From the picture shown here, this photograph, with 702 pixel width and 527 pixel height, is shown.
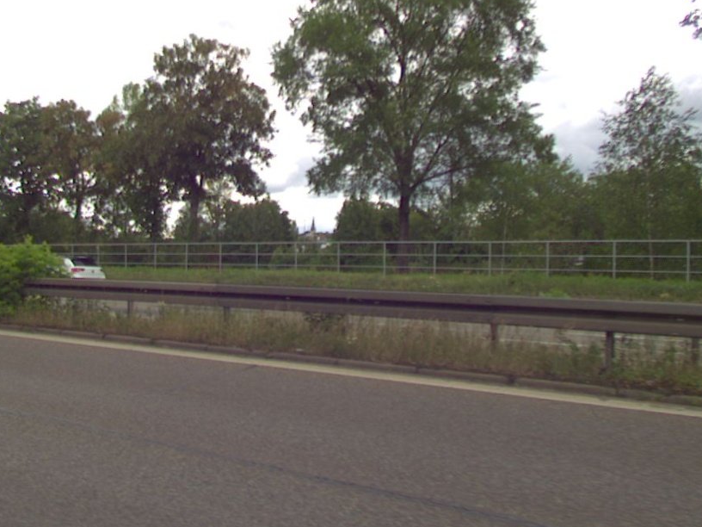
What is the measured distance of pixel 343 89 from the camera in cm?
4059

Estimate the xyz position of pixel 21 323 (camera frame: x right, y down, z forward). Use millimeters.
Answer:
(-5317, 950, 13295)

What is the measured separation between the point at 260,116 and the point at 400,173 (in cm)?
909

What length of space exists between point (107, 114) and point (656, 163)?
3021 cm

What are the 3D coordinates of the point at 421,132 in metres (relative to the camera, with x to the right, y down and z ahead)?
(2.58, -4.91, 33.59)

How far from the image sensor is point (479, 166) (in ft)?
118

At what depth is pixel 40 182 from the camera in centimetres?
5134

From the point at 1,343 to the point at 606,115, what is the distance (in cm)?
2885

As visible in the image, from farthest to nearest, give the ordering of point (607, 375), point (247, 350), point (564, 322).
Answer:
point (247, 350), point (564, 322), point (607, 375)

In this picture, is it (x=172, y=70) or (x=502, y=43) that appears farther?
(x=172, y=70)

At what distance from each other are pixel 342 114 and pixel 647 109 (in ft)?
38.4

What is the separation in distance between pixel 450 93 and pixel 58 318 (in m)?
25.1

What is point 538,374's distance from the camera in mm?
8761

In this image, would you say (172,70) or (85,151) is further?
(85,151)

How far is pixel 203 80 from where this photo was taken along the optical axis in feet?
132

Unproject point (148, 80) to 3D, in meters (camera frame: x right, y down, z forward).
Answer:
(-10.10, -8.85, 41.51)

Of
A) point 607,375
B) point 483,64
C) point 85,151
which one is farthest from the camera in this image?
point 85,151

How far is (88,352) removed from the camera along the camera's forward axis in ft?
35.0

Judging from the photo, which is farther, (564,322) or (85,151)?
(85,151)

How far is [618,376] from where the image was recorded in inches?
334

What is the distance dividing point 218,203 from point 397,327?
124ft

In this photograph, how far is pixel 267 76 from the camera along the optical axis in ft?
115

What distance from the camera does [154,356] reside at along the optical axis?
1041 cm
